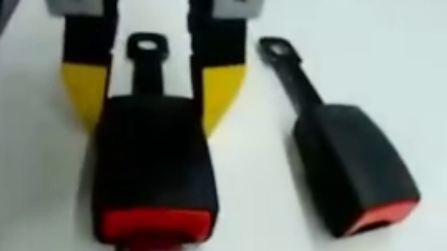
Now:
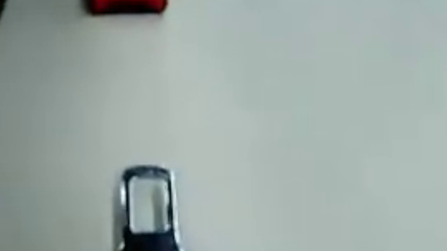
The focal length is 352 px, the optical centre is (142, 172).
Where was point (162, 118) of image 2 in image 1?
out of view
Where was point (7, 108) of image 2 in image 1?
out of view
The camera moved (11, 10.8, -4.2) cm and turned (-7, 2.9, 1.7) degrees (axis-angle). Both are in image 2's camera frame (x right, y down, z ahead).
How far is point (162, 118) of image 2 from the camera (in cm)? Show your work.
Match in image 1: out of view, so can't triangulate
Estimated depth ≈ 17.5 cm
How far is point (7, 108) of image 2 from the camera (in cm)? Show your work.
Match in image 1: out of view, so can't triangulate
Estimated depth ≈ 17.3 cm
